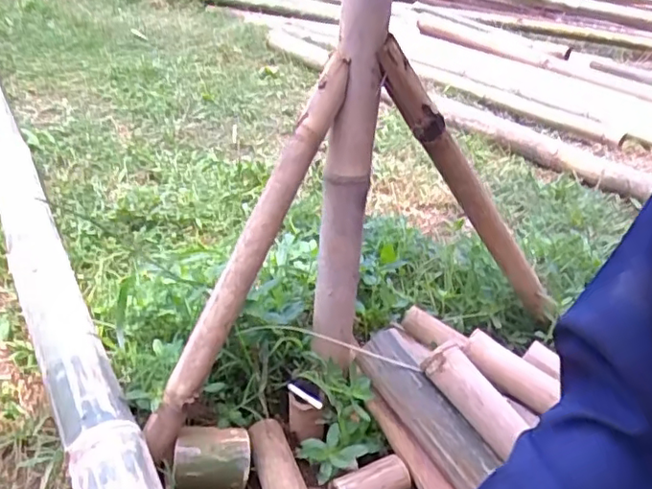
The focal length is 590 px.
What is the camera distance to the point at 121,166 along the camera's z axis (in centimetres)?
129.7

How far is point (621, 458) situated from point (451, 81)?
186.0cm

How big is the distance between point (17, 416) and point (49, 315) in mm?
129

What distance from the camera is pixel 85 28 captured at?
2189 millimetres

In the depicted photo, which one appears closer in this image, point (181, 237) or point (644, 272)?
point (644, 272)

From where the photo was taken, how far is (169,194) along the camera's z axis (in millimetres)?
1191

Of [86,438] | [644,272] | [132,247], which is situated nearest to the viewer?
[644,272]

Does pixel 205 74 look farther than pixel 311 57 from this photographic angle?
No

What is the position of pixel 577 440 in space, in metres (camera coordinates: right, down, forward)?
(0.142, 0.111, 0.333)

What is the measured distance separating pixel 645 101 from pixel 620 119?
0.170 m

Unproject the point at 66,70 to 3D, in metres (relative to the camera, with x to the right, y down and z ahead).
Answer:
(-0.782, -0.525, 1.778)

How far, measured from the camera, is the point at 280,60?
2.065 m

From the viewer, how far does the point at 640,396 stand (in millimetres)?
309

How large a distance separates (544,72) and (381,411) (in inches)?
67.16

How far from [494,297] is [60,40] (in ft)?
5.924

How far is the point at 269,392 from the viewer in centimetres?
86.0

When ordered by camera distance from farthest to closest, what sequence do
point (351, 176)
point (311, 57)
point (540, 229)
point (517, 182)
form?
point (311, 57), point (517, 182), point (540, 229), point (351, 176)

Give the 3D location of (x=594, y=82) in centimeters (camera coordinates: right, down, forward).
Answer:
(94.7, -56.9, 207.6)

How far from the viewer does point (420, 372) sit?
2.510 feet

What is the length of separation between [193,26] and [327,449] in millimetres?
1935

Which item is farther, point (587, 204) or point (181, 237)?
point (587, 204)

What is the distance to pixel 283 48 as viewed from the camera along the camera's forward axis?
213.8 cm

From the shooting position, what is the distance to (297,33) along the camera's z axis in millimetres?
2332
